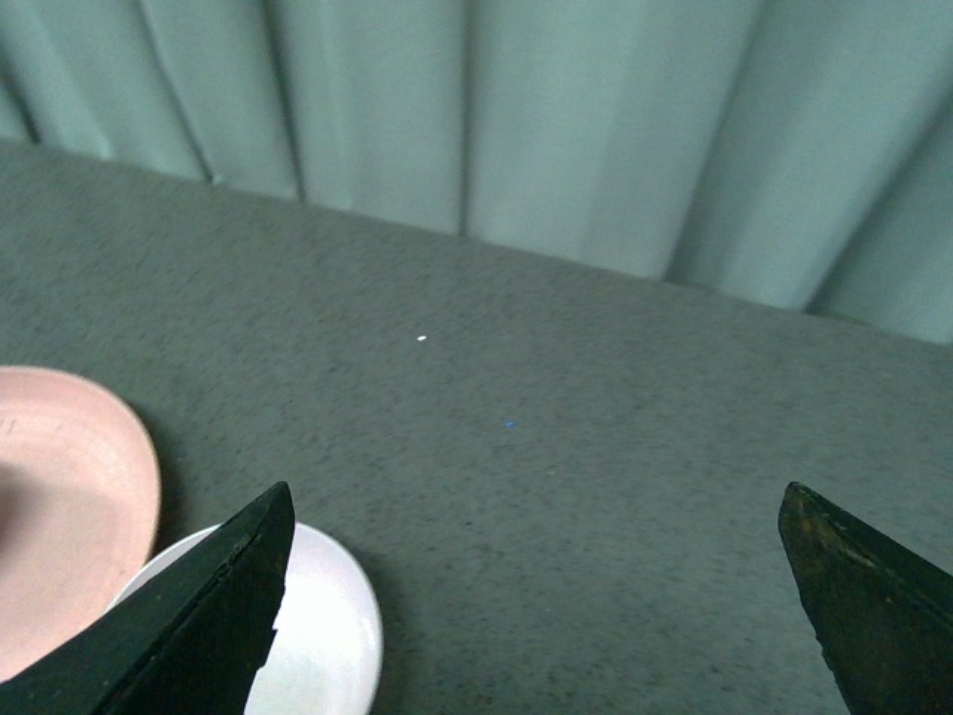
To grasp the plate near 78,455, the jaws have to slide left.
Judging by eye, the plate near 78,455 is 13.8 in from the camera.
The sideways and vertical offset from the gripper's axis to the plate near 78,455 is 9.7 in to the left and 6.0 in down.
